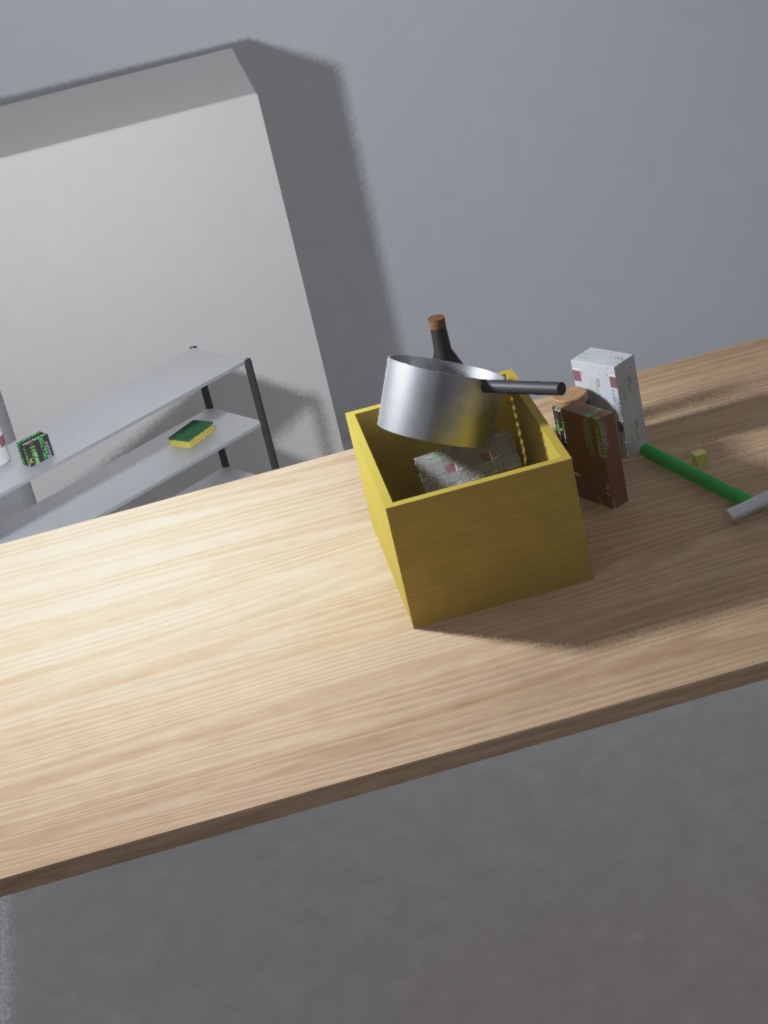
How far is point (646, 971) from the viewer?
3.624 meters

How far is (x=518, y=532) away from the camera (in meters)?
3.008

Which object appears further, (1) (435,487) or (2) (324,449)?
(2) (324,449)

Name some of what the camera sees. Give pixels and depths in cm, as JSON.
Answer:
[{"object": "pot", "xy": [448, 400], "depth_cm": 310.4}]

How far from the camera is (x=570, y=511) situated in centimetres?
300.9

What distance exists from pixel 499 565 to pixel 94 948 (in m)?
1.533

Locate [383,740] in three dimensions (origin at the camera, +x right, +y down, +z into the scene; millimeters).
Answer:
(-1, 332, 2784)

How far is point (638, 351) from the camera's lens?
590.9cm

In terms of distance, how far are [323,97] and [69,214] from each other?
1.097 m

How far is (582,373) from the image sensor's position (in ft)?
11.162

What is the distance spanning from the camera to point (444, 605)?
3040mm

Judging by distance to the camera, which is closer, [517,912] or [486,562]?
[486,562]

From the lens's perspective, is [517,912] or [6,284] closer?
[517,912]

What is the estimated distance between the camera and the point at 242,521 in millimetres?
3524

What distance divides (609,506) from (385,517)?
18.33 inches

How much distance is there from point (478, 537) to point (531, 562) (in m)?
0.101

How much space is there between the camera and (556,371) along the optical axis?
5944 millimetres

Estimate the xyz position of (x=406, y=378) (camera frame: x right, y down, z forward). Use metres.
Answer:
(0.037, -0.218, 3.121)
